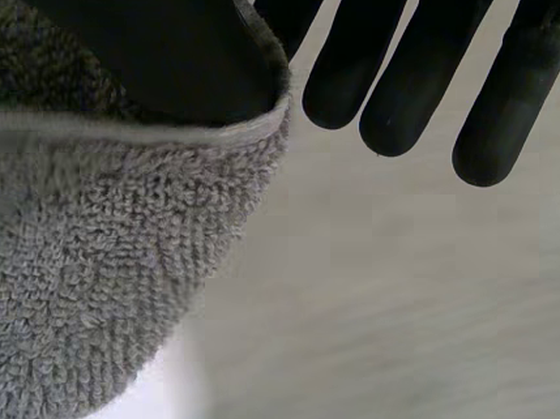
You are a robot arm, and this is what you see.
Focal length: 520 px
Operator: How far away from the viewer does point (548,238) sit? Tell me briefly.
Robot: Point (548,238) has a depth from the camera of 21.6 in.
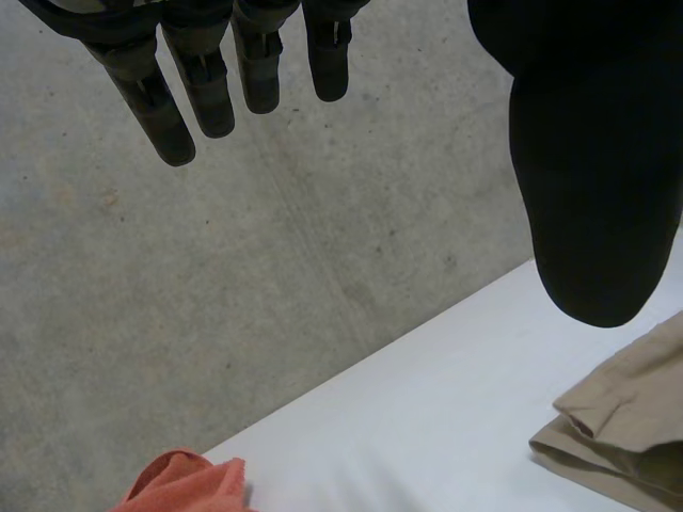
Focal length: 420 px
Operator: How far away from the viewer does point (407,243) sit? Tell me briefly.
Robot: Point (407,243) has a depth from the camera of 29.2 in.
